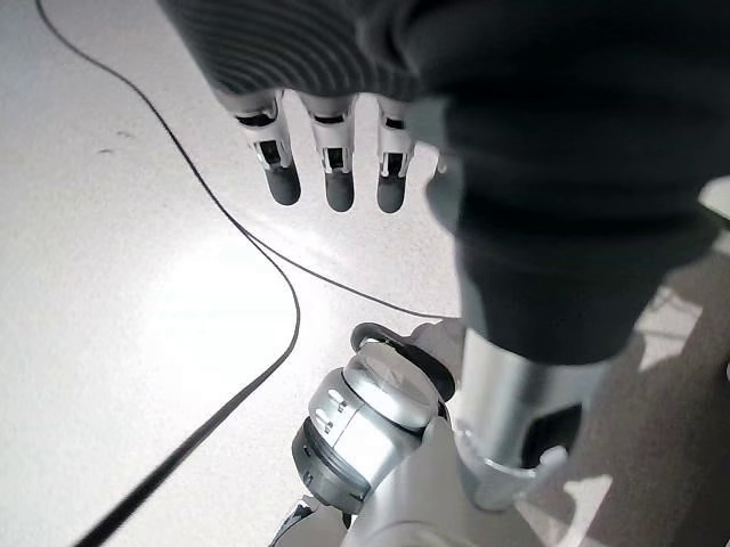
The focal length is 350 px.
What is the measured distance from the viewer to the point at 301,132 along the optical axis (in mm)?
627

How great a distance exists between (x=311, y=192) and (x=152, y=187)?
306 millimetres

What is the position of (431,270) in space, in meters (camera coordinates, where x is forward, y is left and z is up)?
(0.594, -0.124, 0.056)

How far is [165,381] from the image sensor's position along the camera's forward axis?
0.641 meters

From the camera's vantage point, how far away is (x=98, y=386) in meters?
0.664

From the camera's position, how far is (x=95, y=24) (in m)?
0.689

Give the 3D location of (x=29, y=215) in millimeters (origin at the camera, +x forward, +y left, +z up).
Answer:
(701, 661, 175)

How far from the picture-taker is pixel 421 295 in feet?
1.949

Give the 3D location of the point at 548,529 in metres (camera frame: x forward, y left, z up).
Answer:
(0.582, -0.312, -0.375)

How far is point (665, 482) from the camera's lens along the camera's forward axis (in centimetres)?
55.6

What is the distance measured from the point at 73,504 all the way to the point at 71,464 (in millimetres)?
75

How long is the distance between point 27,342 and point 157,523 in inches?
17.20

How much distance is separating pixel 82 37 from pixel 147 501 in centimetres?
91.1

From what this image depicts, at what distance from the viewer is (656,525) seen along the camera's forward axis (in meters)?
0.557

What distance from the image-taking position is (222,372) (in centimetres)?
62.4

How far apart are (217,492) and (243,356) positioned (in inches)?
9.56

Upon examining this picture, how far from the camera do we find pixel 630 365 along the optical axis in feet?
1.878

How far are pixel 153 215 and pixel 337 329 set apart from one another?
407mm
